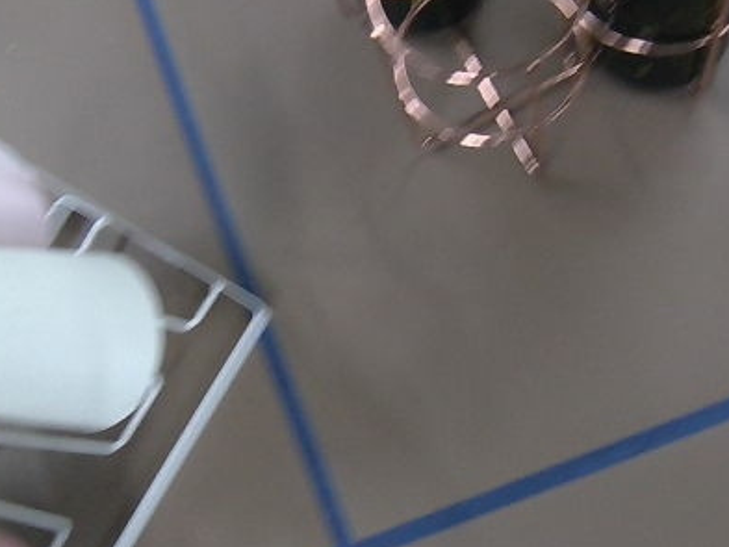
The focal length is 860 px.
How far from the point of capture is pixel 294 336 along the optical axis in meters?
0.438

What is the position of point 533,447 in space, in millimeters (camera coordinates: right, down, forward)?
(79, 82, 399)

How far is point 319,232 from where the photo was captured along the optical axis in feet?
1.476

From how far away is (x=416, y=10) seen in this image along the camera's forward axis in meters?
0.424

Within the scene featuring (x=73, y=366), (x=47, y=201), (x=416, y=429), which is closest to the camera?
(x=73, y=366)

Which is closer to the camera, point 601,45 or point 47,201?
point 47,201

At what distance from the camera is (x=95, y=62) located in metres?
0.507

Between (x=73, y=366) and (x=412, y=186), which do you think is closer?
(x=73, y=366)

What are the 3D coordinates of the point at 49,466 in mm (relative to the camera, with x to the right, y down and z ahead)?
(-163, 100, 446)

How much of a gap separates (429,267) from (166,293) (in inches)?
5.51

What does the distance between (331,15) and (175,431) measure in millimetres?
239

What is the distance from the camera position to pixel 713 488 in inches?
14.86

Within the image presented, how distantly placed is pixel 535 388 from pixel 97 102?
292 mm

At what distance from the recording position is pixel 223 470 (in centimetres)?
42.7

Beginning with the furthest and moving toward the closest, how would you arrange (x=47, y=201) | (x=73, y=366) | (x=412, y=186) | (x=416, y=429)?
1. (x=412, y=186)
2. (x=416, y=429)
3. (x=47, y=201)
4. (x=73, y=366)

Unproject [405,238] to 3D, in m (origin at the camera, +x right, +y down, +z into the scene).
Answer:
(0.021, -0.018, 0.439)

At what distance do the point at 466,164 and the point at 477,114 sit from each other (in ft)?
0.089

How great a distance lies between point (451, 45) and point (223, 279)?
17.2cm

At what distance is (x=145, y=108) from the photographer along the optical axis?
491 mm

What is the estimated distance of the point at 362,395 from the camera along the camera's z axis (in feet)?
1.386

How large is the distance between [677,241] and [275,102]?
8.75 inches

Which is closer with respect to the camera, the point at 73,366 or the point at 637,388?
the point at 73,366

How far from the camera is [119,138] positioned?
490 mm
